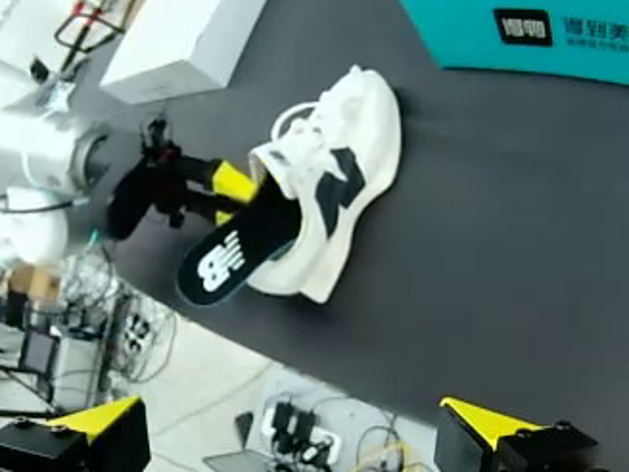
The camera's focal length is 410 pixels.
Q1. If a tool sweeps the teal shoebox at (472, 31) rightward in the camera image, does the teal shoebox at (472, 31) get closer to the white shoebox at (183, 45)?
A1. no

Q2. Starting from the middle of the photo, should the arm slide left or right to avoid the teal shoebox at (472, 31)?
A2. left

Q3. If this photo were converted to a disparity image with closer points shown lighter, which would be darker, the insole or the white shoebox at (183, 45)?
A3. the white shoebox

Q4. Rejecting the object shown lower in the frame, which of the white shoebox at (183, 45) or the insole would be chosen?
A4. the white shoebox

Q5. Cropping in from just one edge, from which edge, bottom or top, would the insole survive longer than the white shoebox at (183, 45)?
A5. top

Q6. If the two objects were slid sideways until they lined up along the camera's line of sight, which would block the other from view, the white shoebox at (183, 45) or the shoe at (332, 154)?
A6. the shoe

